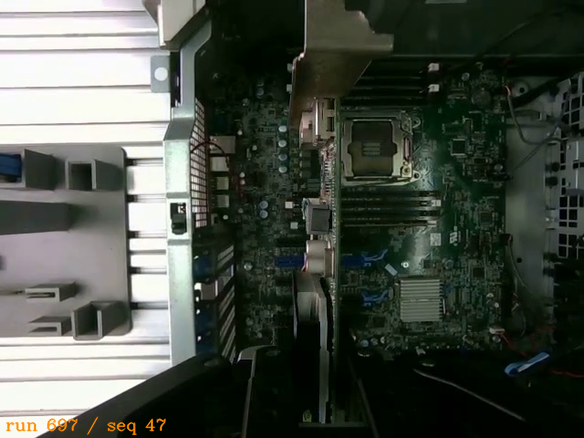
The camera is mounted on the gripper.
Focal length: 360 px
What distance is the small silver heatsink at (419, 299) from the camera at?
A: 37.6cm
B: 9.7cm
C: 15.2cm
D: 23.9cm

A

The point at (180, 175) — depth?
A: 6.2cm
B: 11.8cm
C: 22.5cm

C

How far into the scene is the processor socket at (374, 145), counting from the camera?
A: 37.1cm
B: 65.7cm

A

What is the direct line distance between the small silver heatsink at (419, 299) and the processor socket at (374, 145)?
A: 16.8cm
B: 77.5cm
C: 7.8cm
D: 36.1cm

A

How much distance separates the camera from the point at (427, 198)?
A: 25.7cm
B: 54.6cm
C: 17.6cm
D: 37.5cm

D

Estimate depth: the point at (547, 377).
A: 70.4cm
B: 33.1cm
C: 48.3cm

B

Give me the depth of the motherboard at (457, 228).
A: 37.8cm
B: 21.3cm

A

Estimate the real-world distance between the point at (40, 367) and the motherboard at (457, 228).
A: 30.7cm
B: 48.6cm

B

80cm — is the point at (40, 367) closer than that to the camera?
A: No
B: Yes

B

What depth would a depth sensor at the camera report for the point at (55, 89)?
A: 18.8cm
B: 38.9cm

B

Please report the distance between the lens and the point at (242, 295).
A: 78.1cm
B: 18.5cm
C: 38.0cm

C

